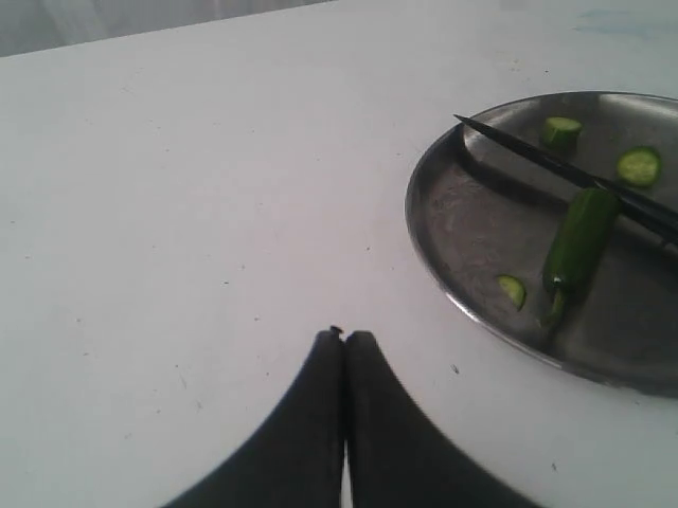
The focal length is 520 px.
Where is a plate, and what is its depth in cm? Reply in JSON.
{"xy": [485, 211], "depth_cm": 34.2}
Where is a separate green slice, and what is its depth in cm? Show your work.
Location: (512, 286)
Opposite edges: (503, 274), (523, 301)
Size in pixels = sqrt((523 - 503)**2 + (301 - 274)**2) = 34 px
True size ~ 1.9 cm
Depth = focal length * true size / size in pixels = 520 * 1.9 / 34 = 29.1 cm
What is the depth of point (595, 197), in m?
0.305
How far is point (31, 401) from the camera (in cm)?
26.4
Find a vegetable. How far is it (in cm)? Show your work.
Location: (577, 248)
Opposite edges: (550, 247), (597, 267)
Size in pixels = sqrt((597 - 550)**2 + (267 - 247)**2) = 51 px
True size ~ 2.9 cm
Depth = focal length * true size / size in pixels = 520 * 2.9 / 51 = 29.6 cm
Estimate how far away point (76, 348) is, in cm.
28.7
